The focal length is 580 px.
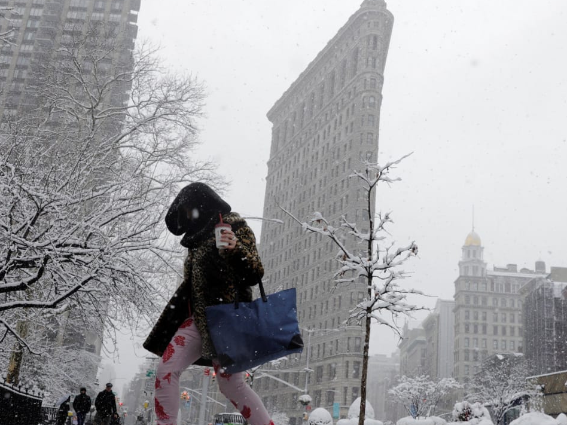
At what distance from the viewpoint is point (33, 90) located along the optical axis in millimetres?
27904

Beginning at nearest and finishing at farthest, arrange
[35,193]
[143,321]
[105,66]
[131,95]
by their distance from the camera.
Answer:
[35,193] → [143,321] → [131,95] → [105,66]

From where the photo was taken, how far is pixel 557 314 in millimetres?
79319

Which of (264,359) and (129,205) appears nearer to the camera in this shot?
(264,359)

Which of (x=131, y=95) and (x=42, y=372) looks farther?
(x=42, y=372)

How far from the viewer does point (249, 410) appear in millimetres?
3837

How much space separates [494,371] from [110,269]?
55.9 metres

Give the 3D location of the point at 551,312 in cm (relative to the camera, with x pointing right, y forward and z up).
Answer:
(3695, 7945, -1379)

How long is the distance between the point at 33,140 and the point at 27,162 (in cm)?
258

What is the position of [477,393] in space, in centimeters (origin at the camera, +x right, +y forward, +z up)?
(2138, 6322, -1992)

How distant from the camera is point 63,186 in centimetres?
1350

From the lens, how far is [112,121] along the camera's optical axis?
26.3 metres

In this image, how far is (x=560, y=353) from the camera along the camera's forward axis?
77325 mm

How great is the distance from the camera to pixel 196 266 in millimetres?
3863

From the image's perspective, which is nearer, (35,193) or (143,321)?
(35,193)

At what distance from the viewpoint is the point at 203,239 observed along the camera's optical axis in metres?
3.99

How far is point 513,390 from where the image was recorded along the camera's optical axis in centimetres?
5382

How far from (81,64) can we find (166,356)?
2390 cm

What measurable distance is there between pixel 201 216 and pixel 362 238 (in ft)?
43.5

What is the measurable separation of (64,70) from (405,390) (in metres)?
51.7

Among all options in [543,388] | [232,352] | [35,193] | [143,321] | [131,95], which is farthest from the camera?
[543,388]

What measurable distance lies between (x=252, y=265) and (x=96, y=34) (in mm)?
24546

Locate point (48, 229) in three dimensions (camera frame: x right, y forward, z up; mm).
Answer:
(-5160, 12709, -386)
